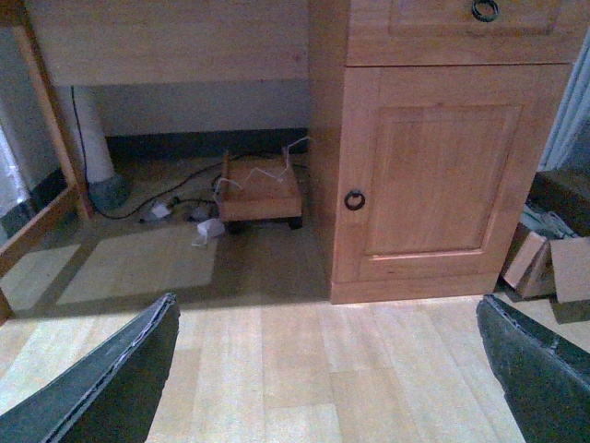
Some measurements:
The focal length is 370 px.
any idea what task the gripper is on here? unclear, maybe opening the desk's cabinet
How far from the camera would you say the shut door at x=433, y=175 is, in inches? 28.4
Please report the distance between the lens and pixel x=176, y=261. Answer in inches. 41.3
In this image, which is closer: pixel x=430, y=185 or pixel x=297, y=233? pixel x=430, y=185
In this picture, how far from the camera is pixel x=160, y=315, in inches? 3.5
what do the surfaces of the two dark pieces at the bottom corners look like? They have a fine, dark woven-looking texture with a grid of small lines.
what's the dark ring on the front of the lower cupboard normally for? pulling the door open
